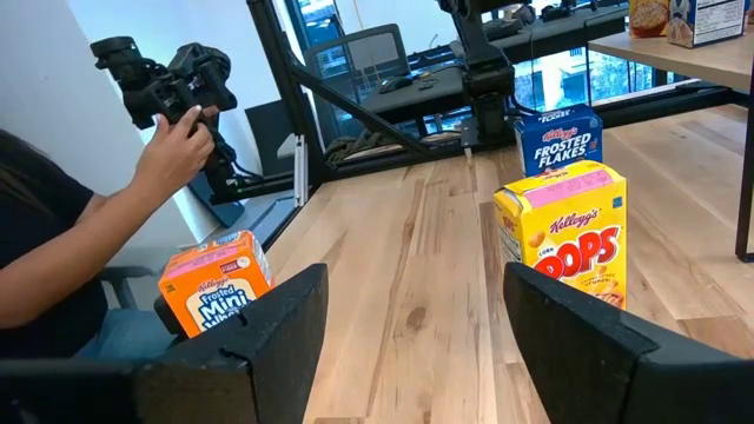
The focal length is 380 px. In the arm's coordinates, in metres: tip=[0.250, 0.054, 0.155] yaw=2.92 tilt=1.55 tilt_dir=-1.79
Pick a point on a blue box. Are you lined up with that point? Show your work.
Blue box: pixel (559, 134)
Where the gripper would land, going straight down: below the picture
Error right in the picture ≈ 0.151 m
Error up in the picture ≈ 0.277 m
Picture right, in the arm's axes = (cos(yaw), sin(yaw)) = (cos(2.92), sin(2.92)) = (-0.976, 0.220)
Picture up, in the arm's axes = (-sin(yaw), cos(yaw)) = (-0.220, -0.976)
Move = error right · picture right + error up · picture up = 0.151 · (-0.976, 0.220) + 0.277 · (-0.220, -0.976) = (-0.208, -0.237) m
Target = tip + move = (0.250, 0.054) + (-0.208, -0.237) = (0.042, -0.183) m
Length of the move = √((-0.208)² + (-0.237)²) = 0.315 m
Lined up (within 0.02 m)? 0.315 ≥ 0.02, so no
